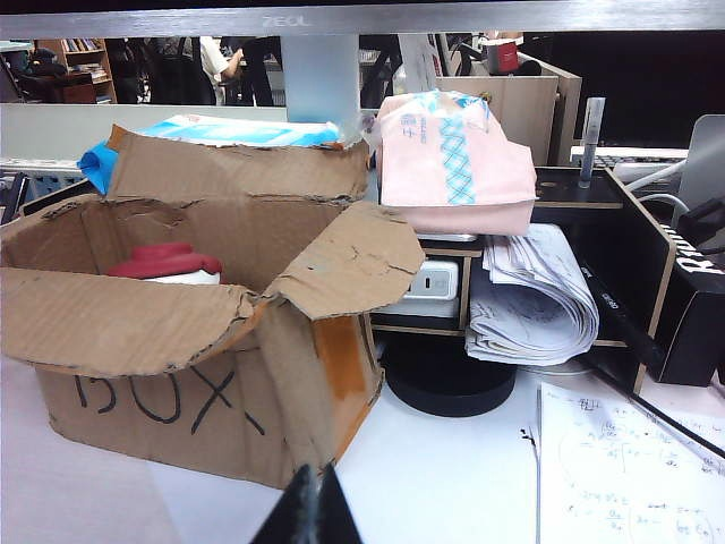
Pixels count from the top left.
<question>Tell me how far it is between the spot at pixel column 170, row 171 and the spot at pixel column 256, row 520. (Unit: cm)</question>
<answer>24.2 centimetres</answer>
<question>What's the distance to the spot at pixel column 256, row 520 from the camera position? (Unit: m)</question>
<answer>0.288 metres</answer>
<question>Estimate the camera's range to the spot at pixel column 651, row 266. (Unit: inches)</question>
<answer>14.3 inches</answer>
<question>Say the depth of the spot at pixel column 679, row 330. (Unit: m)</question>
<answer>0.373 metres</answer>
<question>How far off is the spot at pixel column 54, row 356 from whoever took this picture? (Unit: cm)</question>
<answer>21.7 centimetres</answer>
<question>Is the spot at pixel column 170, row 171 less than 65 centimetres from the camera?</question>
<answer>Yes</answer>
